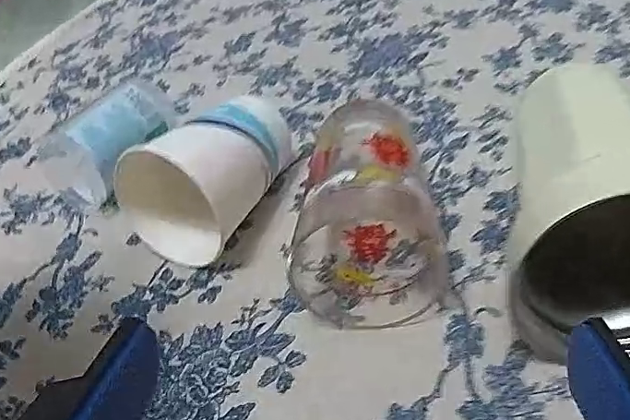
[request] would the white paper cup at column 194, row 183 be more than 4 cm across
[reply] Yes
[request] Depth of the white paper cup at column 194, row 183 from the viewer? Roughly is fine.
[reply] 25 cm
